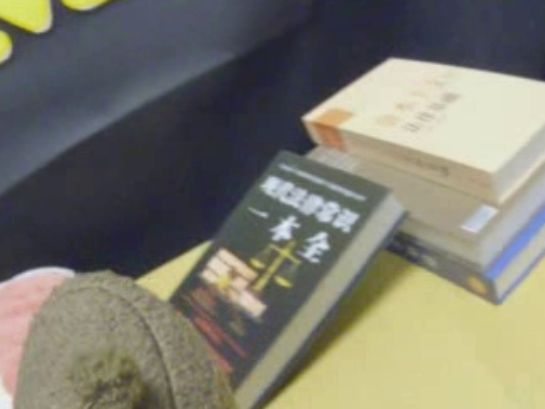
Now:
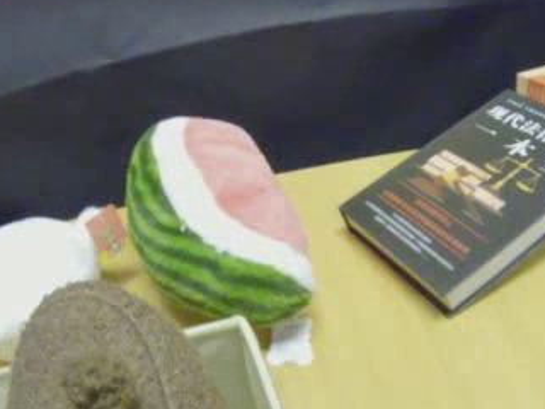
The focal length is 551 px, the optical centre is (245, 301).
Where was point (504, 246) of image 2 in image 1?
[265, 354]
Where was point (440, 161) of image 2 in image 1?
[216, 262]
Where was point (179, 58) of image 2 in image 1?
[2, 208]
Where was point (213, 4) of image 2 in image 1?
[1, 151]
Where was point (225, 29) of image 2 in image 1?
[22, 170]
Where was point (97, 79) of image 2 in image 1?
out of view
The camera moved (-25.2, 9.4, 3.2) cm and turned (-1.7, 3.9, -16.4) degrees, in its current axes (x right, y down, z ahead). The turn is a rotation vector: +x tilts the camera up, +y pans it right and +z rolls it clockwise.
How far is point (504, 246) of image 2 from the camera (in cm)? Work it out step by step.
In image 1: (265, 354)
Lens distortion: too large to triangulate
Depth by eye ≈ 43.9 cm
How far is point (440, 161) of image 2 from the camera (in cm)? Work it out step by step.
In image 1: (216, 262)
Lens distortion: too large to triangulate
Depth by eye ≈ 53.3 cm
